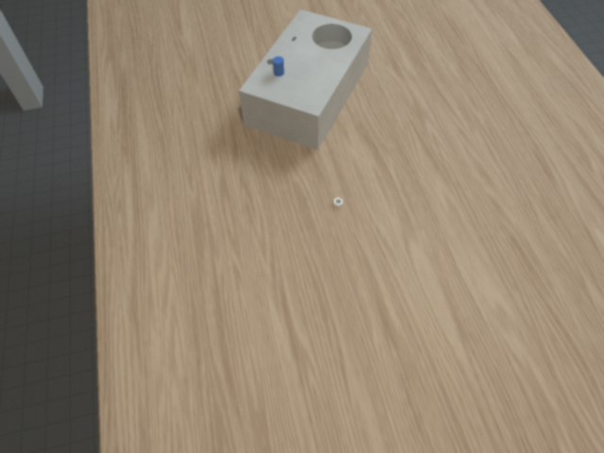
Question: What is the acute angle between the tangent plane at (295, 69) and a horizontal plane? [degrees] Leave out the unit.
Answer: 0

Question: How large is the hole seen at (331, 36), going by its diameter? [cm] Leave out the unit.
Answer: 5.2

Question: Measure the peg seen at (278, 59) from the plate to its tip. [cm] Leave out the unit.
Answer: 2.0

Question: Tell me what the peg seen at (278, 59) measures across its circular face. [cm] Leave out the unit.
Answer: 1.3

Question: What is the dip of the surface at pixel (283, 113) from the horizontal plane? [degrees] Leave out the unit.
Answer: 90

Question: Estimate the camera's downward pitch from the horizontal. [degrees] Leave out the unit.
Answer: 57

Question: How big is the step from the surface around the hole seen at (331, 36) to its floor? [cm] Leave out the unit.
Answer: 2.7

